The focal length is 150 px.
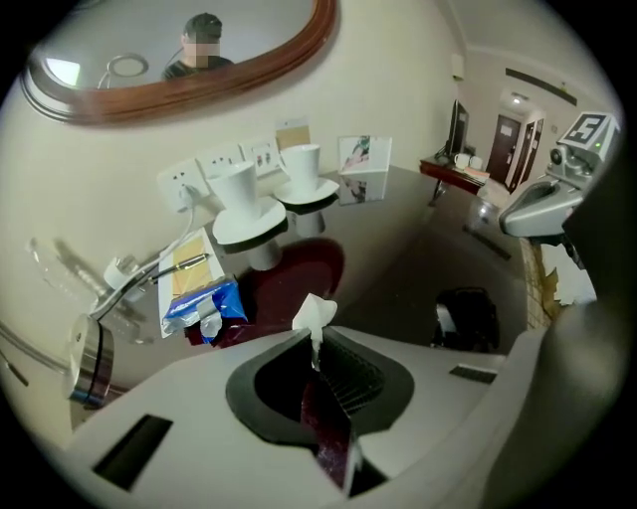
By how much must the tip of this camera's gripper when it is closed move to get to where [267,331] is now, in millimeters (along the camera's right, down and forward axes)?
(-55, 26, 23)

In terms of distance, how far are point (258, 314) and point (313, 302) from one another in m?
0.068

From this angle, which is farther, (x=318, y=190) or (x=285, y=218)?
(x=318, y=190)

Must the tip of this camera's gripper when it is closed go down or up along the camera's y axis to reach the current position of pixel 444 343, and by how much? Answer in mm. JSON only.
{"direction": "down", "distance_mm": 37}

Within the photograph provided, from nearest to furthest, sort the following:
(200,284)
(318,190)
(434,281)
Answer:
(434,281)
(200,284)
(318,190)

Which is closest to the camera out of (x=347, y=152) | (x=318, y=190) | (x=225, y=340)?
(x=225, y=340)

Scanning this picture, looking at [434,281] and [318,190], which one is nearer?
[434,281]

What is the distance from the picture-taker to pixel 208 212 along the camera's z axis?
0.976 feet

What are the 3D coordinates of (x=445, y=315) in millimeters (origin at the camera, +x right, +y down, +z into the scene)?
(136, 68, 122)

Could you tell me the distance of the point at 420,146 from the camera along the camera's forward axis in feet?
2.565

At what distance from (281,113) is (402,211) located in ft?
1.176

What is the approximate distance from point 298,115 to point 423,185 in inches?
15.28

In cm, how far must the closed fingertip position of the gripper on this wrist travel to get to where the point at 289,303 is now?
5.6

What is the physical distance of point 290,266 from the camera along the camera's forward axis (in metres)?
0.189

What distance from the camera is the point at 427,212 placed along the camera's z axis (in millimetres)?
255

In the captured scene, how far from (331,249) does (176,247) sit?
1.008ft

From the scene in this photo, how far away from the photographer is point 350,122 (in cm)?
40.8

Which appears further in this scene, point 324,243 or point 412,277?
point 324,243

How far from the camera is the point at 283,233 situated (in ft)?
0.789

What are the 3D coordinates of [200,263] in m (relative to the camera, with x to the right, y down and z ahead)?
(-0.182, 0.021, 0.204)

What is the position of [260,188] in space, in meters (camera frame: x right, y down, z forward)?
(-0.141, -0.161, 0.357)

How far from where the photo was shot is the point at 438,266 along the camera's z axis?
0.165 m

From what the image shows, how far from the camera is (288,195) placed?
0.317 m

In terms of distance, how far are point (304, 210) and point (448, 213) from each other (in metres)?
0.303

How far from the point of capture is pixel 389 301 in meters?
0.143

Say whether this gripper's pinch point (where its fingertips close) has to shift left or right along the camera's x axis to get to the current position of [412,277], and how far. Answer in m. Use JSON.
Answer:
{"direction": "right", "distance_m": 0.108}

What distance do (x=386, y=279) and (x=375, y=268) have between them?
1.9 cm
